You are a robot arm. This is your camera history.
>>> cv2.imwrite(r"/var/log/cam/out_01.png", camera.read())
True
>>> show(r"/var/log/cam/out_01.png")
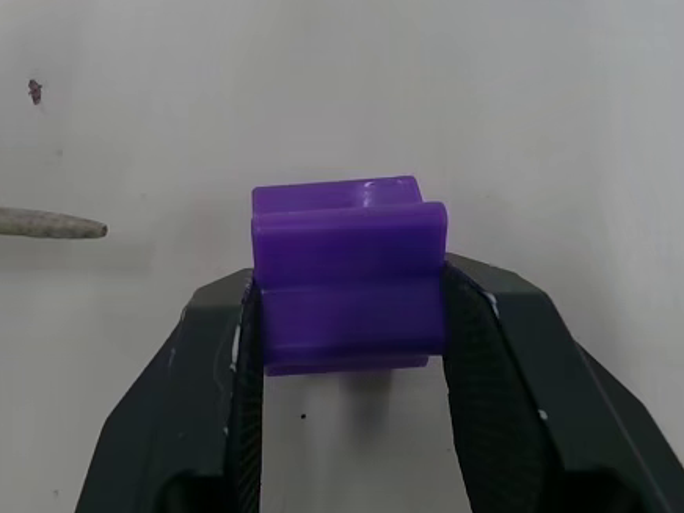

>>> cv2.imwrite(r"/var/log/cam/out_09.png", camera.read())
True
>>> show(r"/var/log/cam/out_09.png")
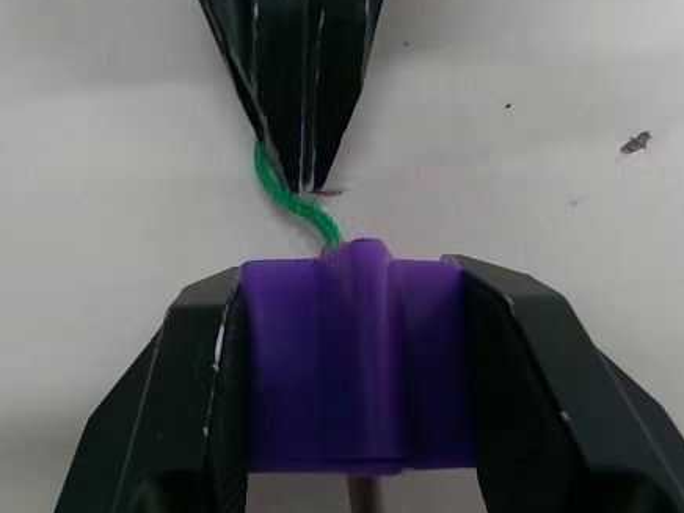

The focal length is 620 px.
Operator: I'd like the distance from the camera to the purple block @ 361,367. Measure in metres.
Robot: 0.080m or so.
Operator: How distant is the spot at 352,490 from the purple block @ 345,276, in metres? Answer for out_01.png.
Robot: approx 0.036m
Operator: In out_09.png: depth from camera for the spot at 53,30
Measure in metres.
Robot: Somewhere near 0.111m.
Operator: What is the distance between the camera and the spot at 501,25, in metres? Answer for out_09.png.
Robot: Approximately 0.123m.
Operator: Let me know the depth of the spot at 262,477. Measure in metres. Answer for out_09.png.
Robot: Approximately 0.092m.
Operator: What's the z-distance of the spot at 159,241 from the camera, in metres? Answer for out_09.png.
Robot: Roughly 0.103m from the viewpoint.
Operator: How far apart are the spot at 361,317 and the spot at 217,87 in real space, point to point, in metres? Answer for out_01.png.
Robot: Around 0.069m.
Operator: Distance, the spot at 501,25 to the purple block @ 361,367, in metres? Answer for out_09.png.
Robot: It comes to 0.080m.
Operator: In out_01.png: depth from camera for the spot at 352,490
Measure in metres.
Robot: That's 0.100m.
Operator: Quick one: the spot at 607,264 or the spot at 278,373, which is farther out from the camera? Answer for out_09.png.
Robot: I'd go with the spot at 607,264.
